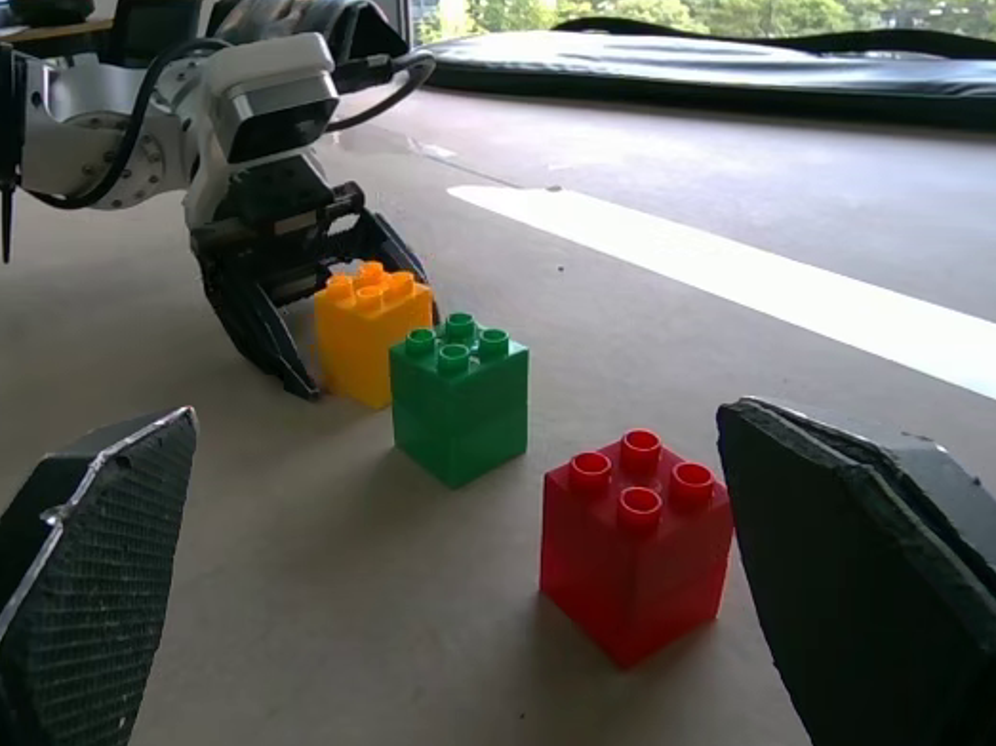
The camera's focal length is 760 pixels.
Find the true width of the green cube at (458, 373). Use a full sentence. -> The green cube at (458, 373) is approximately 42 mm in width.
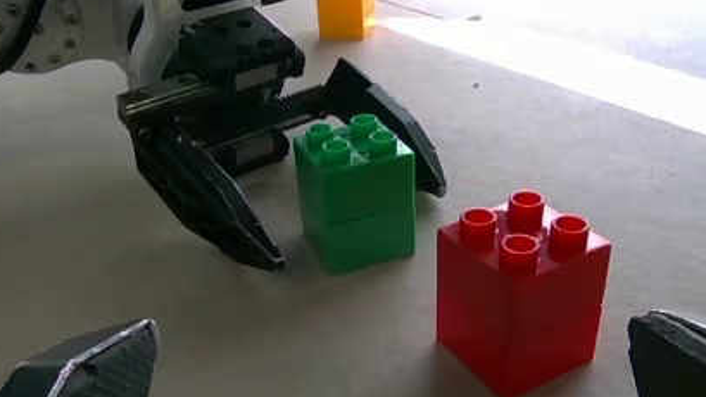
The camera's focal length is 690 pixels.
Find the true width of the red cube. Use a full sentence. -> The red cube is approximately 41 mm in width.
